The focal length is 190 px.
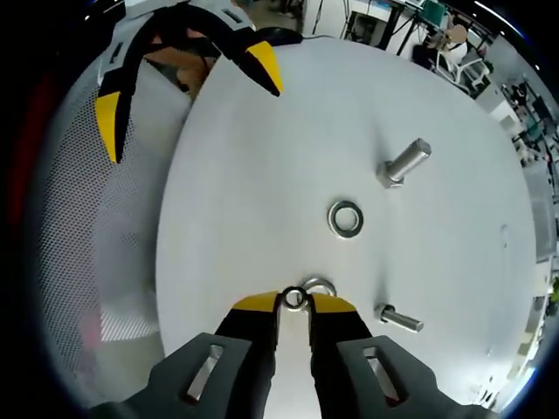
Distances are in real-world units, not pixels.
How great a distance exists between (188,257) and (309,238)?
0.115m

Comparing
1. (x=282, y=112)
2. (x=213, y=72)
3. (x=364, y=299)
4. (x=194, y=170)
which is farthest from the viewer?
(x=213, y=72)

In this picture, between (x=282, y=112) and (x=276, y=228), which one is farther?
(x=282, y=112)

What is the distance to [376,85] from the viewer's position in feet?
0.750

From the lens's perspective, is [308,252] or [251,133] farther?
[251,133]

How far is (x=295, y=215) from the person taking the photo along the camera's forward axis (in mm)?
168

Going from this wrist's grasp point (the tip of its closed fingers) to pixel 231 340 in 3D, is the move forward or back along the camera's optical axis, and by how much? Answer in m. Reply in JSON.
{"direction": "back", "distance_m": 0.071}

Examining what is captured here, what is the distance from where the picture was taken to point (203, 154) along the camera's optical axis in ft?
0.600

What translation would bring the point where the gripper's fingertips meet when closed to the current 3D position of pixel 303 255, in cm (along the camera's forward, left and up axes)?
(3.3, -1.0, 2.5)

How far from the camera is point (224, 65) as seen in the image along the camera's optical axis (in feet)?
0.767

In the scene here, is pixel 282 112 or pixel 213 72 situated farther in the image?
pixel 213 72

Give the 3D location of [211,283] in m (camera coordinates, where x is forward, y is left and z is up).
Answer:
(0.150, 0.068, -0.064)

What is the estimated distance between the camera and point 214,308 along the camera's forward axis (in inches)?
5.64

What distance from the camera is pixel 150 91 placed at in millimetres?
141

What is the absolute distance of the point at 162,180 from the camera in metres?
0.181

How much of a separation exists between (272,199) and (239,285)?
8.3 centimetres

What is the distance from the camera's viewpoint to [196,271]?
152mm

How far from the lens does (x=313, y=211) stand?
0.169 meters

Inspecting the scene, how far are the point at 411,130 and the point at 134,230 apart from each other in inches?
14.88

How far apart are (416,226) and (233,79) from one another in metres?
0.314

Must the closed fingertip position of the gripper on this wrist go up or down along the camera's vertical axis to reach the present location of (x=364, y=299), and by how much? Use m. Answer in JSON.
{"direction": "down", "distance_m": 0.019}

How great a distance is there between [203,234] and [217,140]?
10.4 centimetres

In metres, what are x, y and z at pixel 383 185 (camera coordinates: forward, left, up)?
(0.177, -0.103, 0.029)

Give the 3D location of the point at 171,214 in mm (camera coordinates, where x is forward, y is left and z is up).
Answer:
(165, 119, -1)

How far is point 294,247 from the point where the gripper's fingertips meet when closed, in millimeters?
47

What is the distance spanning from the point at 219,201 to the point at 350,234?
12.6cm

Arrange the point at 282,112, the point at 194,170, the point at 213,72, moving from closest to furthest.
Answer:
1. the point at 194,170
2. the point at 282,112
3. the point at 213,72
